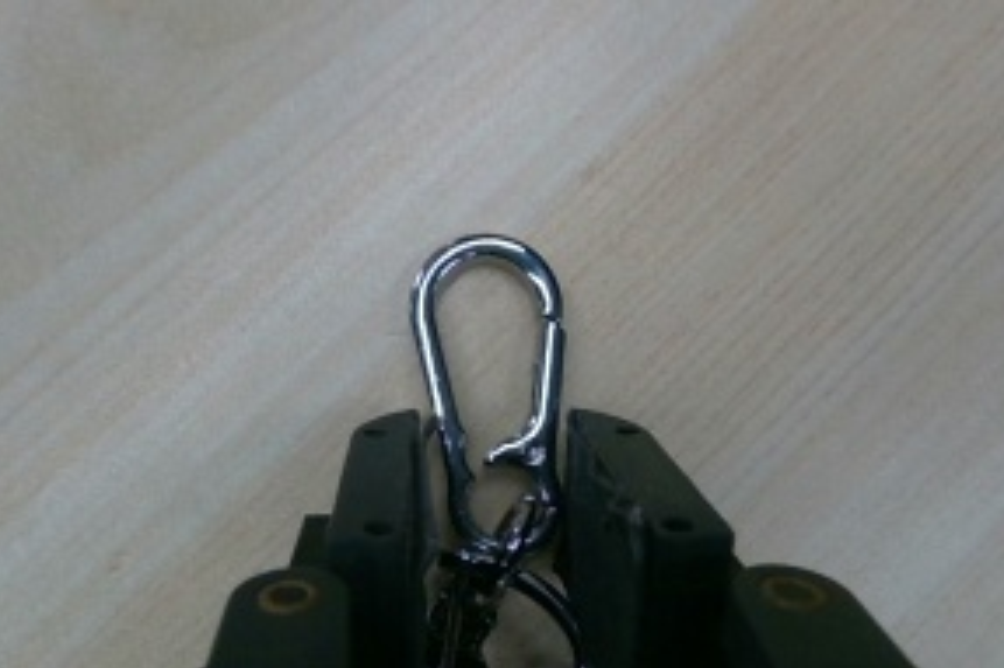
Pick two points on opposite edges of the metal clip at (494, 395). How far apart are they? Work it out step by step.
Actual size ≈ 1.8 cm
Opposite edges: (432, 395), (557, 395)
Size in the image = 557 - 432 = 125 px
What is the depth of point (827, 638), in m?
0.063
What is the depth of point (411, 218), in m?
0.112
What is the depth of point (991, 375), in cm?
11.2
